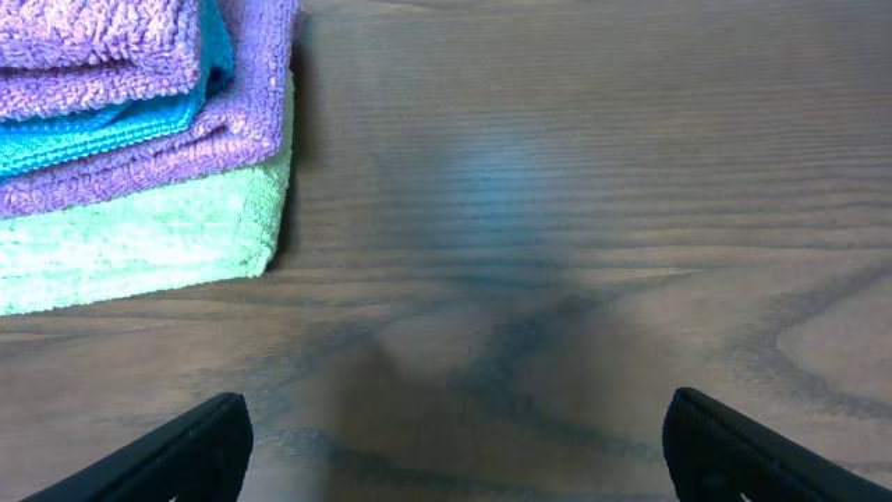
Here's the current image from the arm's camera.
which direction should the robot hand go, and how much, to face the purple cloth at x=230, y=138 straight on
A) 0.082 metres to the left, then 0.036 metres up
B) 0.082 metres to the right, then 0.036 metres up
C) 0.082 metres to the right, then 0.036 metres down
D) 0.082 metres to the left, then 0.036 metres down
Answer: A)
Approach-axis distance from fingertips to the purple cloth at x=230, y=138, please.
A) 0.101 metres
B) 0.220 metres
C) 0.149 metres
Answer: A)
